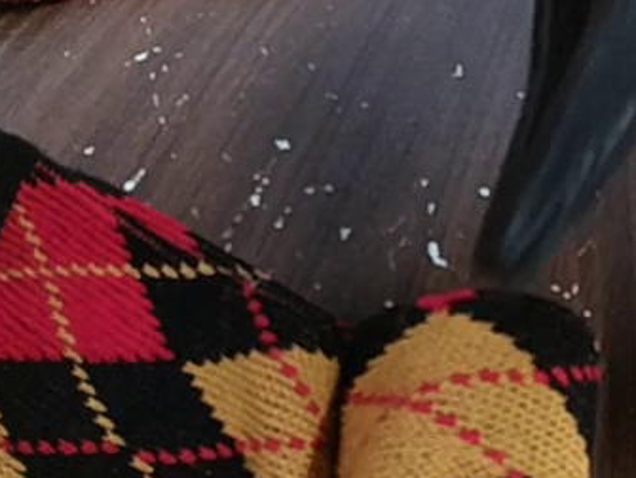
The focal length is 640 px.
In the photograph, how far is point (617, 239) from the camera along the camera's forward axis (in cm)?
15.5

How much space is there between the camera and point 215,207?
143mm

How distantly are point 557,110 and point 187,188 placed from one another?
0.096 meters

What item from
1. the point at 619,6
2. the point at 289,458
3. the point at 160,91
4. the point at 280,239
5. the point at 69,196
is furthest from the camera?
the point at 160,91

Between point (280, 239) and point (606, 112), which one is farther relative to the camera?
point (280, 239)

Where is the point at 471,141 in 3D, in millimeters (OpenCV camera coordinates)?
(41, -27, 167)

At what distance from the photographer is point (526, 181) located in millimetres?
70

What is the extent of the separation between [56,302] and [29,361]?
1.2 cm

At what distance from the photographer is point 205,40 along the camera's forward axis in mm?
175

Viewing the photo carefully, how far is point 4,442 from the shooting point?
0.310 ft

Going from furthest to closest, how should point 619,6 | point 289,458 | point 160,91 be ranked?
point 160,91 > point 289,458 > point 619,6

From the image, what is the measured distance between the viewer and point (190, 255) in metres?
0.118

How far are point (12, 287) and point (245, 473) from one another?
0.178ft

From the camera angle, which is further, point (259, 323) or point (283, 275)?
point (283, 275)

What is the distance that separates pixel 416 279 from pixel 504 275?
6.8cm

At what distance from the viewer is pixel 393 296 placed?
13.6 centimetres

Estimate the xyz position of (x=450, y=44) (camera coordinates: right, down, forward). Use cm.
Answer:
(4.0, -6.1, 19.0)

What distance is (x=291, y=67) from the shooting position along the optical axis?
0.566ft

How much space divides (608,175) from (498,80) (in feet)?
0.412

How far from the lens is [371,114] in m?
0.167

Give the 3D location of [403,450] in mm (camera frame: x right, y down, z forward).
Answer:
(11, 27, 79)

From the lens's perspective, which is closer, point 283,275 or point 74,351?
point 74,351

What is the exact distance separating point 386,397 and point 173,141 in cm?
9.1
